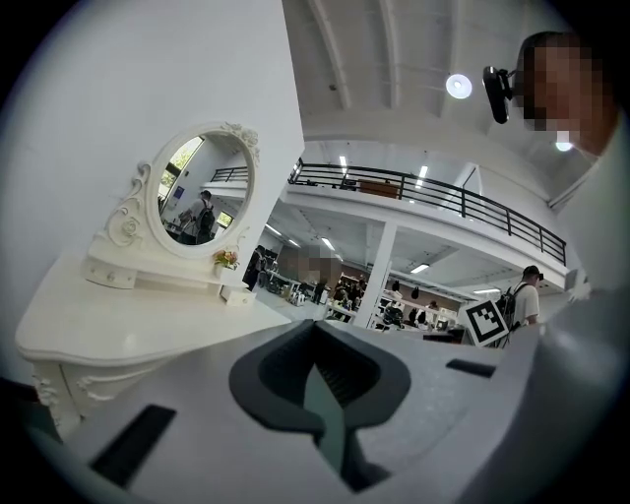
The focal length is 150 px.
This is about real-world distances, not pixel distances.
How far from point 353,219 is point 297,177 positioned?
183.6 centimetres

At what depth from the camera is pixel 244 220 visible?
0.781 metres

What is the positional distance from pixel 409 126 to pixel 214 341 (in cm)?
463.5

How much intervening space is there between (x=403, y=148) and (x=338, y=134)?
2000 millimetres

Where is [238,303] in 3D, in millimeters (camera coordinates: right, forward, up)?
(-371, 649, -269)

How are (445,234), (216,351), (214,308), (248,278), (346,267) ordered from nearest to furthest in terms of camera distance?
(216,351) < (214,308) < (445,234) < (248,278) < (346,267)

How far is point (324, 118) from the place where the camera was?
10.981 ft

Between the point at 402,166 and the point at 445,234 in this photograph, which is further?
the point at 402,166

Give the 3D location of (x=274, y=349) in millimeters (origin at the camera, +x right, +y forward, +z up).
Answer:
(-20, 65, -51)

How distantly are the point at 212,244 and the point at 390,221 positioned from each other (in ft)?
8.404

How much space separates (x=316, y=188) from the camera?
302.2cm

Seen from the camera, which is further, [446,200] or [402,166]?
[402,166]

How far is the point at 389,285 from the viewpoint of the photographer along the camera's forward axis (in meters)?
2.802

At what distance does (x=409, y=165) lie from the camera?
380.0 cm

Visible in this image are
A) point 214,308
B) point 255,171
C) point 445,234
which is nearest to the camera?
point 214,308

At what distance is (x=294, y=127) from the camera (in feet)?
3.021

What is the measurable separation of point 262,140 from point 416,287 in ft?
10.828

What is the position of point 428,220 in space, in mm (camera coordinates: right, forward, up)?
(2029, 2214, 511)

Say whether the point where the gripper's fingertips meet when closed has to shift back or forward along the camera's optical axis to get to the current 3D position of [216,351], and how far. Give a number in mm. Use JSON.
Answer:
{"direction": "back", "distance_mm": 54}

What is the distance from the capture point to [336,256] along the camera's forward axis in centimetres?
540.2

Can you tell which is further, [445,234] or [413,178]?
[413,178]

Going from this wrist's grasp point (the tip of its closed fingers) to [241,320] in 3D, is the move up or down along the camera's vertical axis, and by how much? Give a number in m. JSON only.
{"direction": "down", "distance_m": 0.248}

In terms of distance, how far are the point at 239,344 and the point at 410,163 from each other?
17.997 ft

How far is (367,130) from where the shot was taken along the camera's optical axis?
303.8 centimetres

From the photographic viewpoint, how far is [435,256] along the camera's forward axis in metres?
3.076

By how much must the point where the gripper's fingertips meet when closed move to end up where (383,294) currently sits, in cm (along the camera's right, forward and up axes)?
(115.6, 219.0, -73.0)

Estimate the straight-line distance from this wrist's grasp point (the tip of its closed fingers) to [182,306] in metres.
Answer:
0.583
